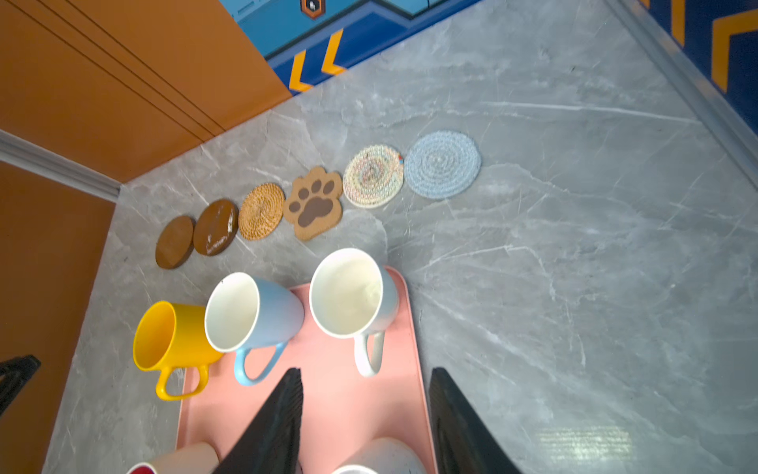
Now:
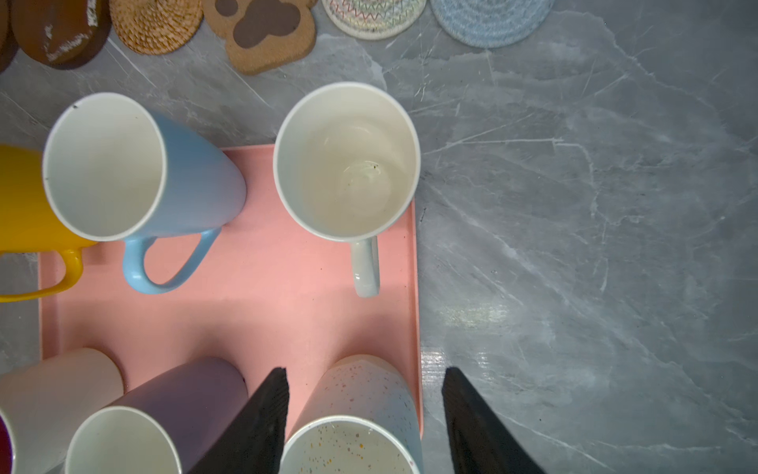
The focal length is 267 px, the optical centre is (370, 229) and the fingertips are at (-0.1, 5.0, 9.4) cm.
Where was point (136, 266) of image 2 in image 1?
[240, 366]
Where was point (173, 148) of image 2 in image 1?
[263, 294]
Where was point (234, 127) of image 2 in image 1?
[298, 273]
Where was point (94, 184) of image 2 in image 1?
[225, 320]
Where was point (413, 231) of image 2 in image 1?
[412, 328]
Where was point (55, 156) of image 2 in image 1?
[210, 308]
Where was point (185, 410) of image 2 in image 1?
out of view
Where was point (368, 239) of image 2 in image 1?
[364, 334]
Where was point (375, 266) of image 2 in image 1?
[369, 352]
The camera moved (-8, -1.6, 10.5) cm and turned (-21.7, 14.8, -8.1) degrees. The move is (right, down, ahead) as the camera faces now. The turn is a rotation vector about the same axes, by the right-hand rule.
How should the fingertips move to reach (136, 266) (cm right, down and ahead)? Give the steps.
In image 1: (240, 366)
Lens distortion: small, but non-square pixels can throw off triangulation
Depth ≈ 16.5 cm
Right of the camera ≈ -14.5 cm
Down from the camera ≈ 2.1 cm
Offset = (right, down, depth) - fingertips = (-14.5, 2.1, 16.5) - (-0.1, 5.0, 9.4) = (-14.4, -2.9, 7.1) cm
If I closed now, would that point be between the fingertips? no
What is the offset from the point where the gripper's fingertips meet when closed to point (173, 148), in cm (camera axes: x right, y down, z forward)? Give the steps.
In image 1: (263, 294)
Lens distortion: small, but non-square pixels can throw off triangulation
Depth ≈ 16.0 cm
Right of the camera ≈ -11.8 cm
Down from the camera ≈ -4.5 cm
Offset = (right, down, depth) - fingertips = (-11.8, -4.5, 16.0) - (-0.1, 5.0, 9.4) = (-11.7, -9.5, 6.6) cm
If I closed now, would that point be between the fingertips? no
